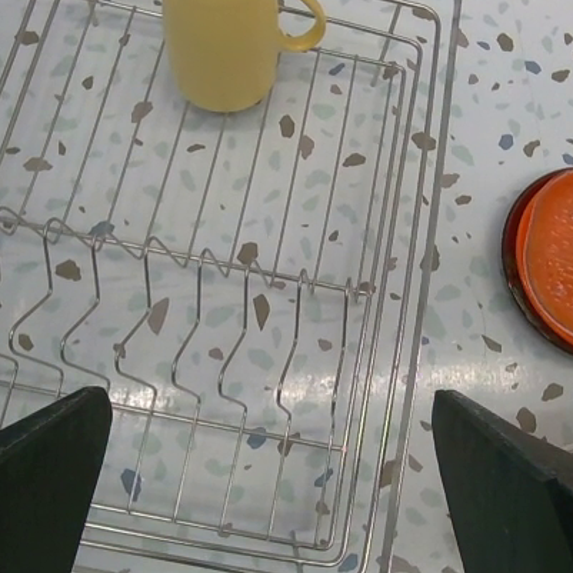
> Splitting the image down the middle, would the right piece hold less or more of the rack seen at [93, 232] than the left piece?
Less
> The rack seen at [93, 232] would end up on which side, left or right, if the picture were turned through 180°?
Right
